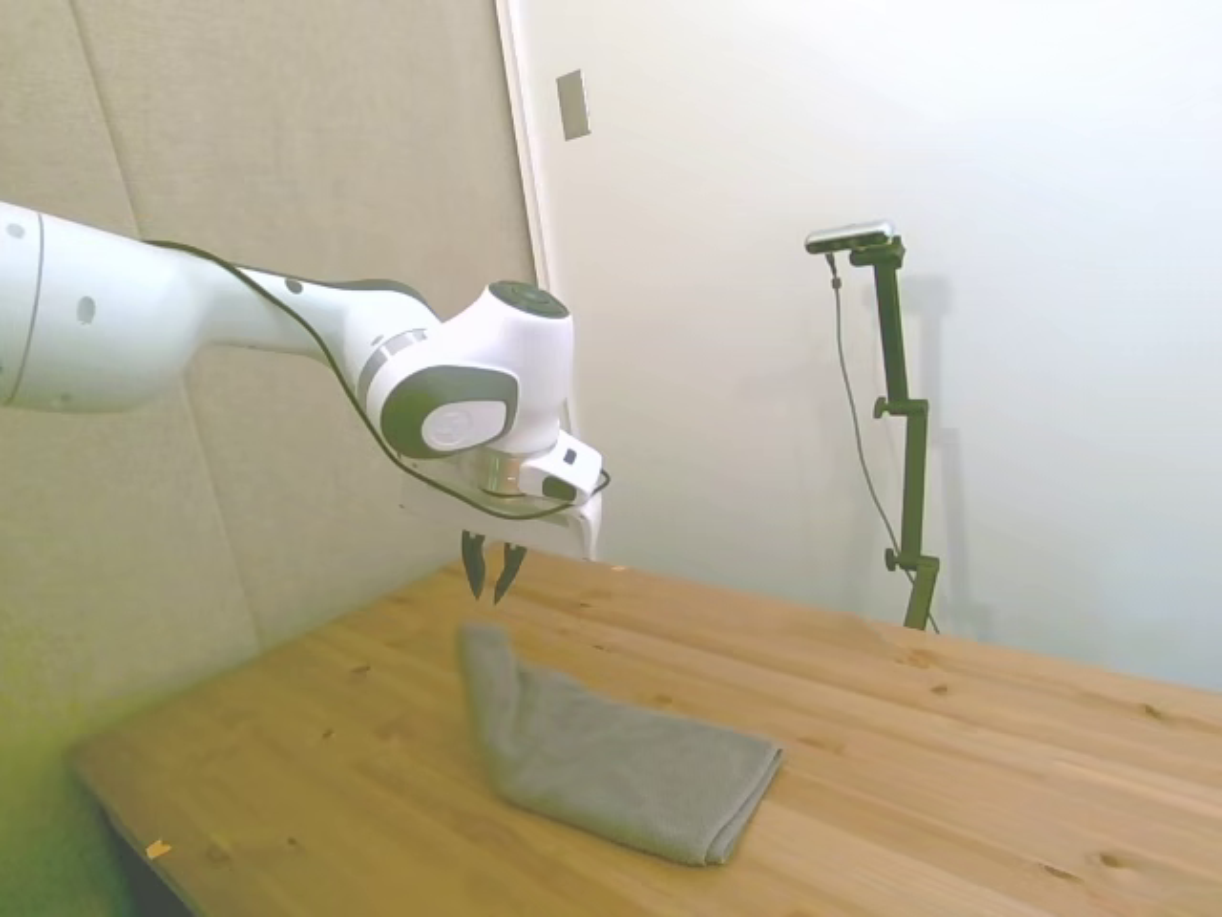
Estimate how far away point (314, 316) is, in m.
0.595
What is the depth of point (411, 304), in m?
0.625
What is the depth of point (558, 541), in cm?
72.3
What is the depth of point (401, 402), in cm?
55.0
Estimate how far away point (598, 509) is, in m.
0.710
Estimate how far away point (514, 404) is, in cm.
60.0
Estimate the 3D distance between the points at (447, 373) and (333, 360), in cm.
12.9
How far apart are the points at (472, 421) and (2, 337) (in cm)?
28.7
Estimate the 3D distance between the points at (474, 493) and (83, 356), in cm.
36.1
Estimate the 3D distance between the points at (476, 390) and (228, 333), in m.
0.186
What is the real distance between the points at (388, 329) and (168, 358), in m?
0.177
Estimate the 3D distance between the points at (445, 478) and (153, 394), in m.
0.291
